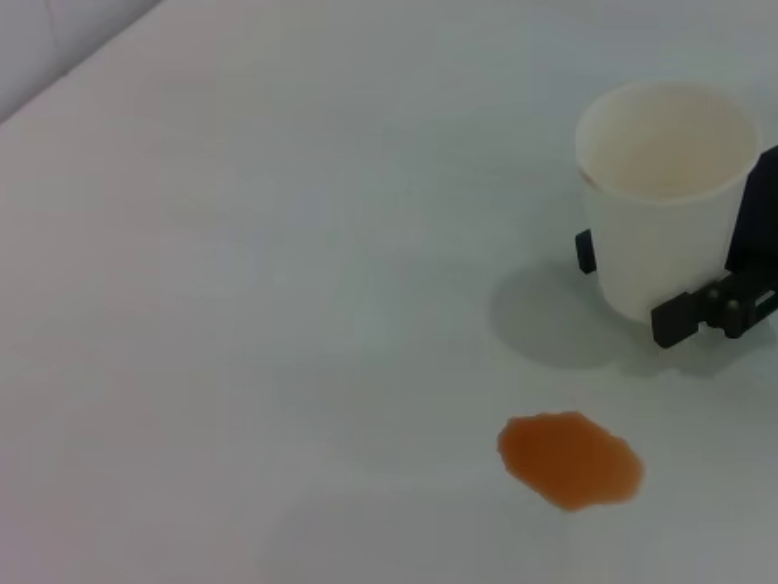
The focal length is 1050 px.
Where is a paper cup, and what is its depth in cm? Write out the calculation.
Pixel: (669, 151)
Edge pixels: (657, 82), (692, 289)
Apparent size = sqrt((692 - 657)^2 + (289 - 82)^2) = 210 px
Real size: about 8.3 cm
Depth = focal length * real size / apparent size = 1050 * 8.3 / 210 = 41.5 cm
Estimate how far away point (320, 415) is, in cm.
41.5
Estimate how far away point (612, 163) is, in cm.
41.9
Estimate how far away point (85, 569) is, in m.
0.351
